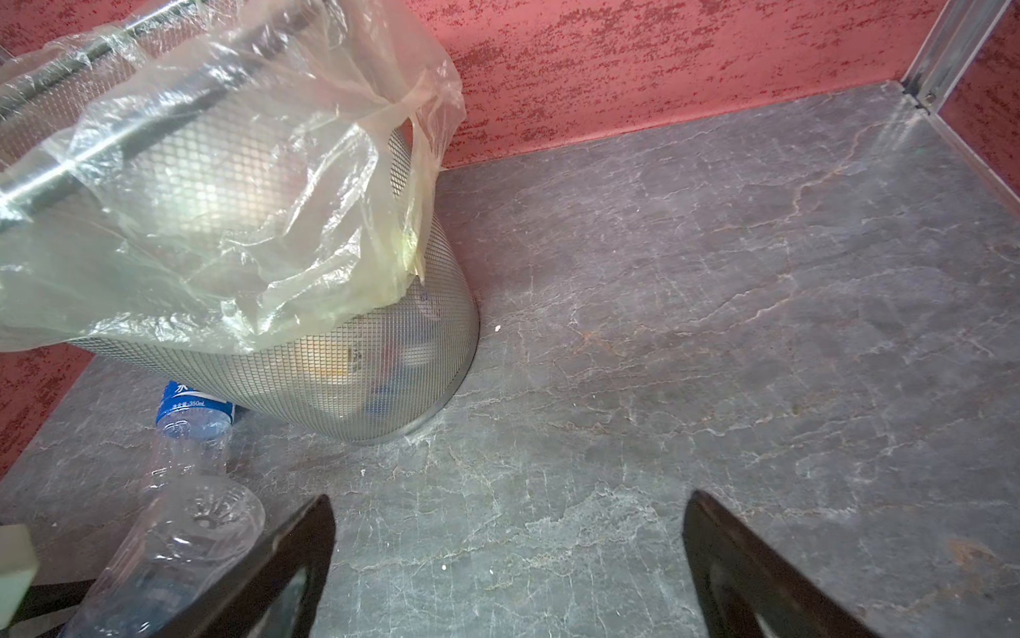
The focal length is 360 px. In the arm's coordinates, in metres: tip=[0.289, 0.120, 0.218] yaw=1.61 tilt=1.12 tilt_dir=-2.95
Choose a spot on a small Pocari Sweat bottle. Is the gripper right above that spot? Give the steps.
Small Pocari Sweat bottle: pixel (193, 417)
Going straight down, the gripper lands at: (587, 563)
Offset right in the image ≈ -0.368 m
Offset up in the image ≈ 0.119 m
Image right, in the arm's axes = (cos(yaw), sin(yaw)) = (cos(1.61), sin(1.61)) = (-0.039, 0.999)
Image up, in the arm's axes = (-sin(yaw), cos(yaw)) = (-0.999, -0.039)
Move = offset right × image right + offset up × image up = -0.368 × (-0.039, 0.999) + 0.119 × (-0.999, -0.039) = (-0.105, -0.372) m
Target = tip + move = (0.289, 0.120) + (-0.105, -0.372) = (0.184, -0.252) m
Distance to move = √((-0.105)² + (-0.372)²) = 0.387 m
Lined up (within 0.02 m)? 0.387 ≥ 0.02, so no
